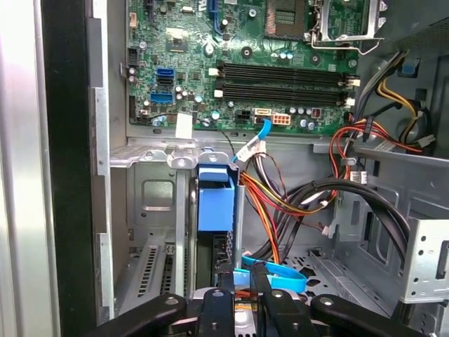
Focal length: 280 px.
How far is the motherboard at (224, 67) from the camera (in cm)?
31.1
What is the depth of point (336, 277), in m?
0.307
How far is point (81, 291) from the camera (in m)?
0.152
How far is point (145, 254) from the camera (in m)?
0.302
